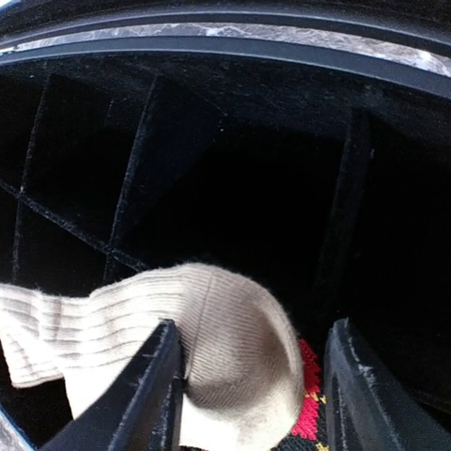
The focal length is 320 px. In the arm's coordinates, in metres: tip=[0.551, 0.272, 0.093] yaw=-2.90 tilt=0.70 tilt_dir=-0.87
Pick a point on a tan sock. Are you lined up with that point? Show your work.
Tan sock: pixel (243, 398)
Spot straight below the gripper: (260, 337)
Error right in the picture ≈ -0.005 m
Error up in the picture ≈ -0.020 m
Picture right, in the arm's axes = (cos(yaw), sin(yaw)) = (cos(-2.90), sin(-2.90)) = (-0.971, -0.239)
Picture up, in the arm's axes = (-sin(yaw), cos(yaw)) = (0.239, -0.971)
Move = error right · picture right + error up · picture up = -0.005 · (-0.971, -0.239) + (-0.020) · (0.239, -0.971) = (0.000, 0.021) m
New position = tip + move = (0.551, 0.272) + (0.000, 0.021) = (0.551, 0.293) m
Length of the move = √(0.000² + 0.021²) = 0.021 m
Lined up (within 0.02 m)? 0.021 ≥ 0.02, so no
